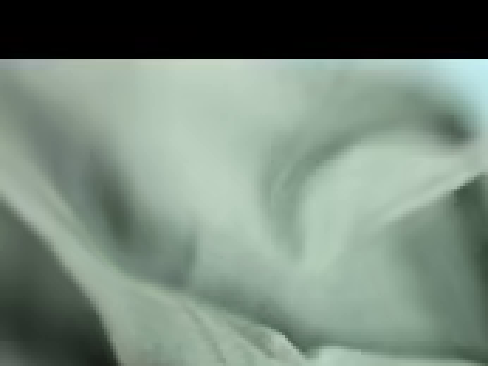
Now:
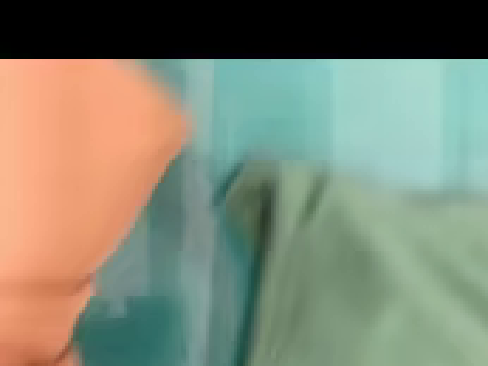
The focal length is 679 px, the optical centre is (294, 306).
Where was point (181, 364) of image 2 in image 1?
out of view
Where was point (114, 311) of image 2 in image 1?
out of view
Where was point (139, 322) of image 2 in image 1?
out of view
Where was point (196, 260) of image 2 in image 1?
out of view
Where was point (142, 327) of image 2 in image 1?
out of view
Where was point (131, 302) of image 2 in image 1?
out of view
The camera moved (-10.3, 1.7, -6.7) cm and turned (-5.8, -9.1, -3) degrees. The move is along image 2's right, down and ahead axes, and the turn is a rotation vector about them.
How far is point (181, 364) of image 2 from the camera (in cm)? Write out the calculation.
In image 1: out of view, so can't triangulate
Estimated depth ≈ 31.5 cm
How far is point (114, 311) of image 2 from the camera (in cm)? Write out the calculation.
In image 1: out of view, so can't triangulate
Estimated depth ≈ 30.5 cm
